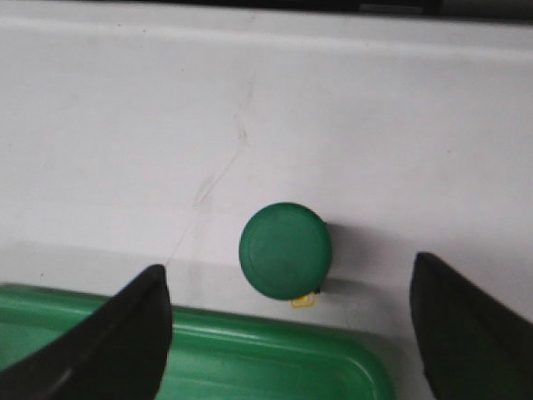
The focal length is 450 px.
how far sideways is the green button at [285, 244] from the tool tip
In mm, please.
left by 4
How far ahead along the tool axis is the green button at [285, 244] from the TCP? In mm, please. Just the number.
65
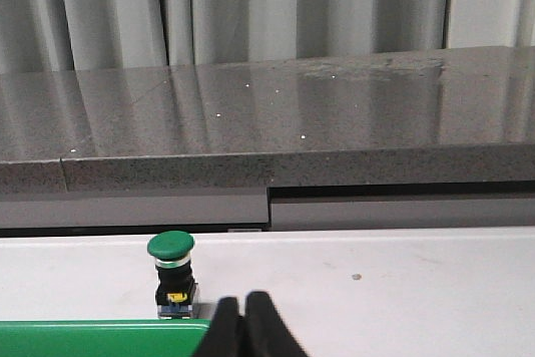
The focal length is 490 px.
how far sideways is the green button at [169, 246] from the tool tip
In mm, please.
left by 60
How far ahead along the tool axis is the green button at [169, 246] from the TCP? In mm, please. Just the number.
257
